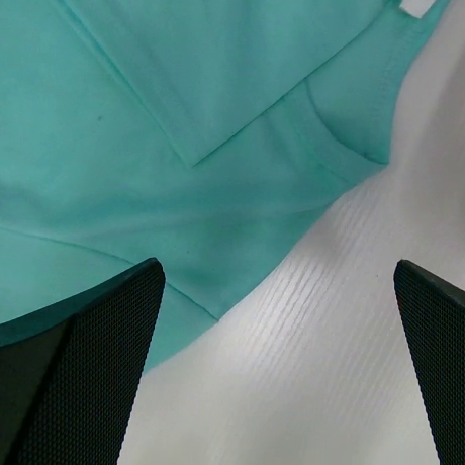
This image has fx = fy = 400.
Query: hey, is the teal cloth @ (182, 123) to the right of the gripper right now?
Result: no
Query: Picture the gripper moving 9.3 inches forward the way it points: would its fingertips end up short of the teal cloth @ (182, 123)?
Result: no
